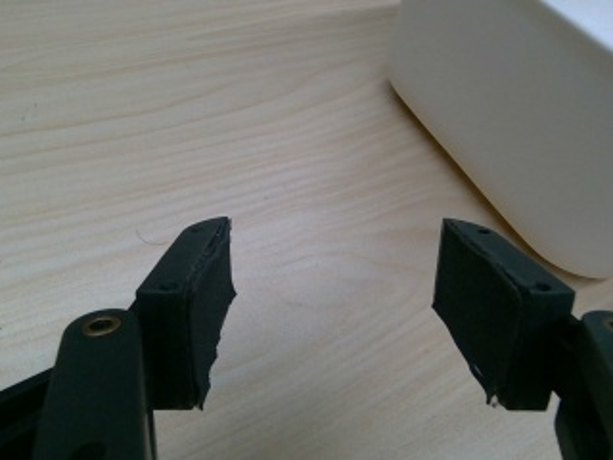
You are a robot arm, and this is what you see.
the spot at (382,263) distance from viewpoint: 17 cm
straight-line distance the spot at (215,165) to the spot at (382,263): 9 cm
the spot at (25,307) observed depth: 14 cm
the spot at (144,317) depth value: 7 cm
the spot at (215,165) camera depth: 19 cm
the spot at (311,229) depth (from camera): 18 cm
the spot at (399,305) or the spot at (347,129) in front: the spot at (399,305)
